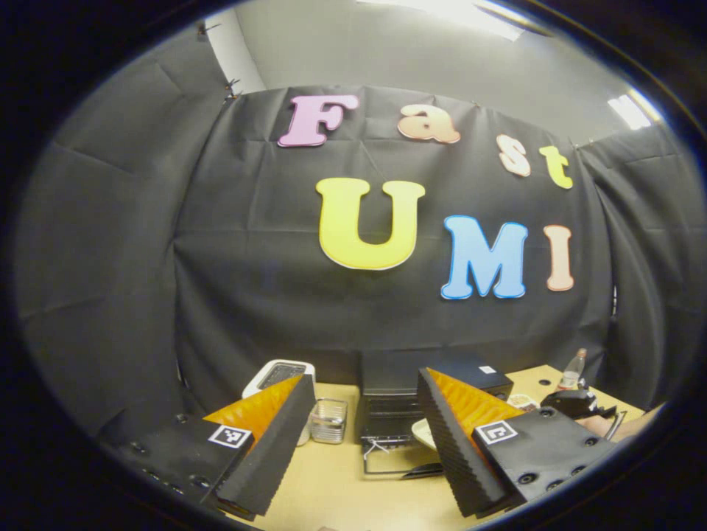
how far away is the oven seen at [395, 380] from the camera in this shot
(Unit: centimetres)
43.4 cm
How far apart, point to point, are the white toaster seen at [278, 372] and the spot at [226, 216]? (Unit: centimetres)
56.9 cm
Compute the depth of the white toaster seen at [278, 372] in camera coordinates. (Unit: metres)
0.497 m
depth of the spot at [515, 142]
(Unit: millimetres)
739 mm
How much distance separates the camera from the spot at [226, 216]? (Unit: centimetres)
68.7 cm
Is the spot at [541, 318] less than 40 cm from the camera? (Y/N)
N
